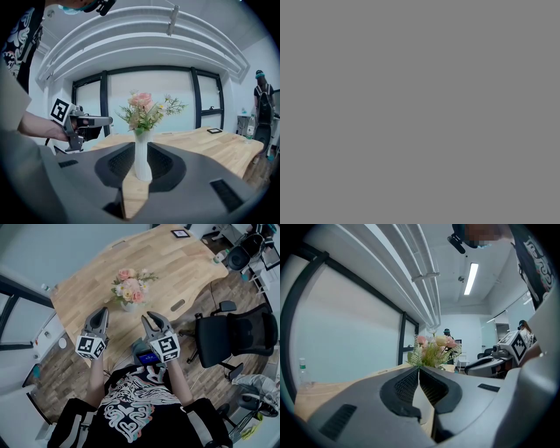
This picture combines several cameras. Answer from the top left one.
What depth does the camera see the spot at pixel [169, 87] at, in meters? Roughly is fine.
about 1.07 meters
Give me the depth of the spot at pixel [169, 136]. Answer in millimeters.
about 625 millimeters
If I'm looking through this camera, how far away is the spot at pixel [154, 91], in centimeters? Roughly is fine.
about 108 centimeters
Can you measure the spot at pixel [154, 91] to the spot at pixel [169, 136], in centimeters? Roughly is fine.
about 75 centimeters
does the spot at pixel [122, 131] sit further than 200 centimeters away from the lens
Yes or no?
no
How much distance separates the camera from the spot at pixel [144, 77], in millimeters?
about 1085 millimeters
